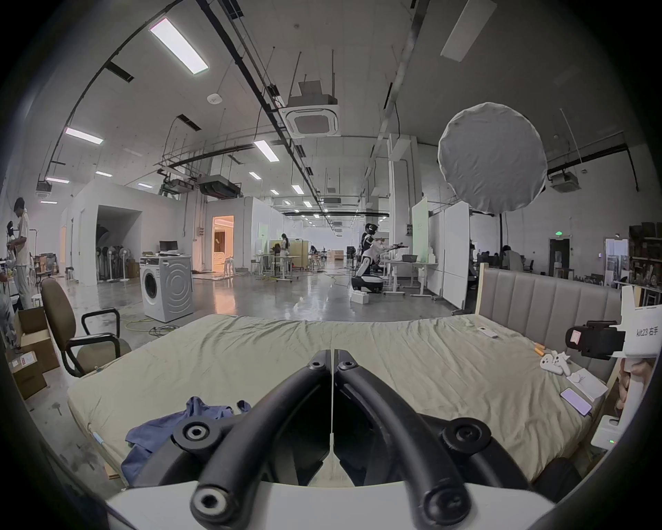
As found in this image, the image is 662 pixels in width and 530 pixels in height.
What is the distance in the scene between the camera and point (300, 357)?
0.753 m

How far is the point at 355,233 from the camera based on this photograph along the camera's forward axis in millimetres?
7844

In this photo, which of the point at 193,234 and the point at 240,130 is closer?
the point at 240,130

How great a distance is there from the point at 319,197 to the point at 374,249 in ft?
16.165

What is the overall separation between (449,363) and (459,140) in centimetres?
134.4

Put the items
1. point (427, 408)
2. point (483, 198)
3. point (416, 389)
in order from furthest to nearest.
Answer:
point (483, 198), point (416, 389), point (427, 408)

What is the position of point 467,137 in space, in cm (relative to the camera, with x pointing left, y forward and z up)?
(-90.0, 91.1, 85.5)

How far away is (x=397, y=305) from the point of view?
3.235m

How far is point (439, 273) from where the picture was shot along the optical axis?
3.623m

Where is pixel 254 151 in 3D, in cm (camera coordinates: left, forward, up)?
(287.0, 622.7, 429.5)

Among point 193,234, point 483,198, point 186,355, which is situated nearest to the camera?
point 186,355

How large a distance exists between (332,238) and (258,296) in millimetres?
4791

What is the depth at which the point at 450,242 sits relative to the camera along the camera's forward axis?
123.58 inches

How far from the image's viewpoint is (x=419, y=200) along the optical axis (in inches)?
234.25

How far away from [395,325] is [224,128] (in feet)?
24.568

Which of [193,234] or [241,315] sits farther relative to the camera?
[193,234]

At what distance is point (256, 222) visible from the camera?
7167mm

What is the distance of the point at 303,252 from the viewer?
7601mm

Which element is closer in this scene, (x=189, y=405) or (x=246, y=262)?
(x=189, y=405)

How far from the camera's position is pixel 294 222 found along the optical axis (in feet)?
25.648

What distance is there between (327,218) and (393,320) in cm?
603.7

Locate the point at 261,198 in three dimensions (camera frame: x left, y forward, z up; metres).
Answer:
(3.064, 7.957, 2.956)

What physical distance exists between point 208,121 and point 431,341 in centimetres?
767.0
